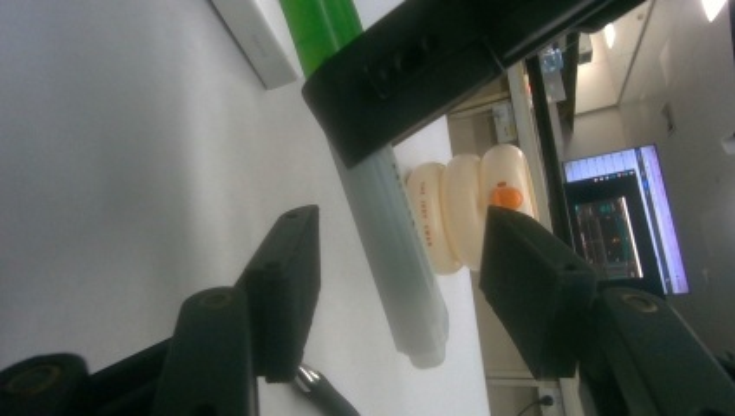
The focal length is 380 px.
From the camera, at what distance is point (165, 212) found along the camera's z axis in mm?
127

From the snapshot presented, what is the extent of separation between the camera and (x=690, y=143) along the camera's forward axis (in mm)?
3644

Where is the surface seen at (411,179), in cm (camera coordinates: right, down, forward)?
(3.8, -2.5, 32.5)

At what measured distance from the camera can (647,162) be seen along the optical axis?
4.06 m

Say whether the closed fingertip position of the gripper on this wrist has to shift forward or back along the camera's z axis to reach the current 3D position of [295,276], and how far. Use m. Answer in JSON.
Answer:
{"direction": "back", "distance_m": 0.038}

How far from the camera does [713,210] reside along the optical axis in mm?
3497

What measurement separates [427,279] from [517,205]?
195 mm

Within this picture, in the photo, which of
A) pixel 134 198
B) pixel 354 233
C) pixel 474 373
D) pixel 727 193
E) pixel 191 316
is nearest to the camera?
pixel 191 316

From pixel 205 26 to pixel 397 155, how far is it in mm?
201

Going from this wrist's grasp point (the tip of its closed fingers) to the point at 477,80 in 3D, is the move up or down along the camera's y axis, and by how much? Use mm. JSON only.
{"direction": "up", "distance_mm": 33}

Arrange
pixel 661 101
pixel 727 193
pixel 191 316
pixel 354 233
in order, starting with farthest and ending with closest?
pixel 661 101 → pixel 727 193 → pixel 354 233 → pixel 191 316

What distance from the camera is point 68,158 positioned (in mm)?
103

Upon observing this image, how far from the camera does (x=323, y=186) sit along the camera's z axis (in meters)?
0.22

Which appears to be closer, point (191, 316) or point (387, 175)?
point (191, 316)

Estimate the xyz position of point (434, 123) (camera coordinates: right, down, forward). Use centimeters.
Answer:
(8.2, -10.3, 46.2)

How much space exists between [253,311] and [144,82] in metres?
0.10

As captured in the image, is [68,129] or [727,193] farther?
[727,193]

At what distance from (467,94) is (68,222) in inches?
4.23

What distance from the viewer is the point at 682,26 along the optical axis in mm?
3586

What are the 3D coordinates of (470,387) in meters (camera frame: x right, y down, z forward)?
(0.114, 0.197, 0.413)

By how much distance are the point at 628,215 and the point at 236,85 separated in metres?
2.15

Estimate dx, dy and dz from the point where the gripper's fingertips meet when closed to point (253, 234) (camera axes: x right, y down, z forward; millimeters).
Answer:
(-57, 5, 49)

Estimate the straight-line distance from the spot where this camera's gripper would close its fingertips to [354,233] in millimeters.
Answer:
129

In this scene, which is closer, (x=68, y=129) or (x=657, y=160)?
(x=68, y=129)

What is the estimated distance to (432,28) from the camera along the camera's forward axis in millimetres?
77

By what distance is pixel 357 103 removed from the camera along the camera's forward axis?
0.278 ft

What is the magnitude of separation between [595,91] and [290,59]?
5.05 metres
